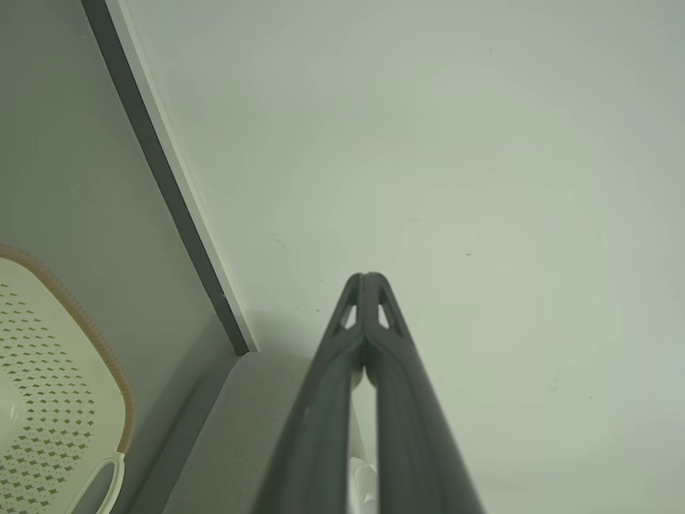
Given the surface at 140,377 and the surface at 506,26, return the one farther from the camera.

The surface at 140,377.

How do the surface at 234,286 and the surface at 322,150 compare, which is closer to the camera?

The surface at 322,150.

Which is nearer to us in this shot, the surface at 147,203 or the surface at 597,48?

The surface at 597,48.

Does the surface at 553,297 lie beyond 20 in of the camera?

Yep.

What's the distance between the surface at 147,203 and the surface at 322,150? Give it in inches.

14.4 in.

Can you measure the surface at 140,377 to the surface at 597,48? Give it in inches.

37.2 in.

